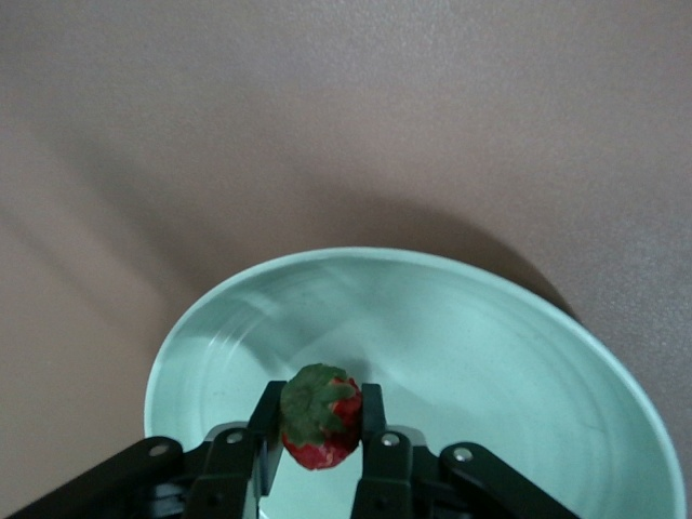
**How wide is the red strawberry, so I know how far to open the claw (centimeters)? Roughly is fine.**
3 cm

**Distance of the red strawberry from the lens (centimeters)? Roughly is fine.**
14 cm

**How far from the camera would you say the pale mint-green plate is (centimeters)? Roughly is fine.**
15 cm

